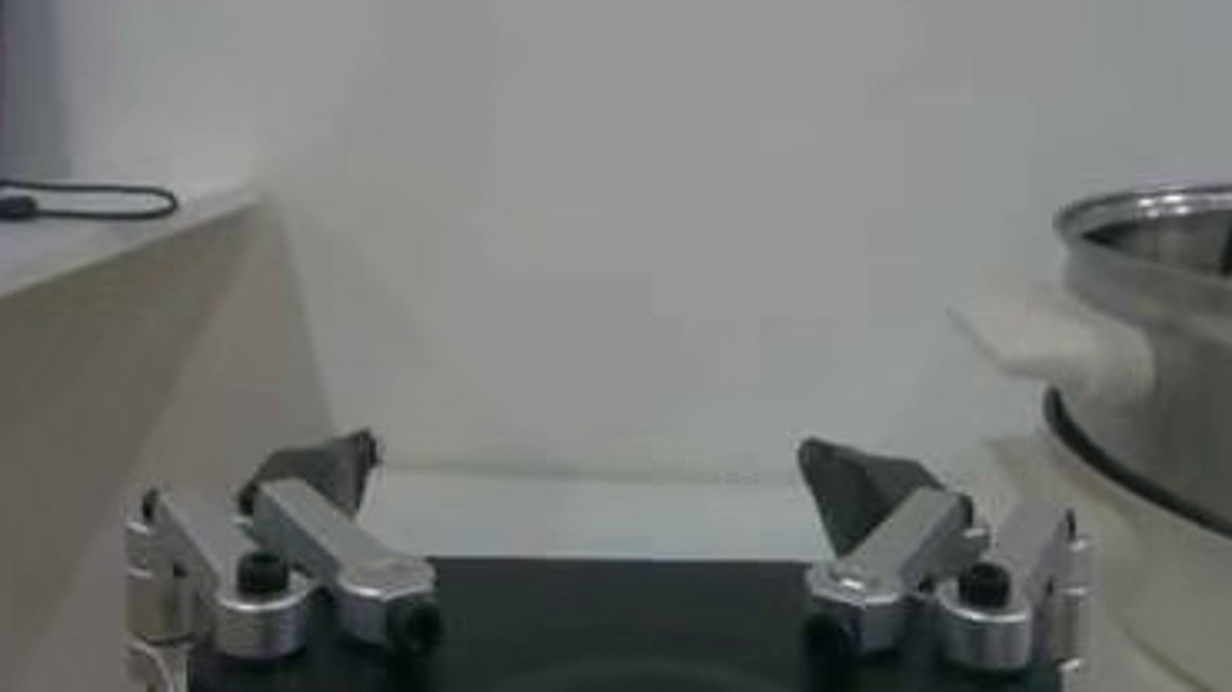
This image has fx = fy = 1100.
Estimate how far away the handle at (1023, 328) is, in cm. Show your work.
Real span ≈ 7.1 cm
Opposite edges: (953, 308), (1149, 364)
Span in pixels = √((1149 - 953)² + (364 - 308)²) = 204 px
Depth = focal length × real span / span in pixels = 1100 × 7.1 / 204 = 38.3 cm
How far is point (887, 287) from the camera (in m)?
0.698
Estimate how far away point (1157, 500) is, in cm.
33.7
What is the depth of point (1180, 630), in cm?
33.8
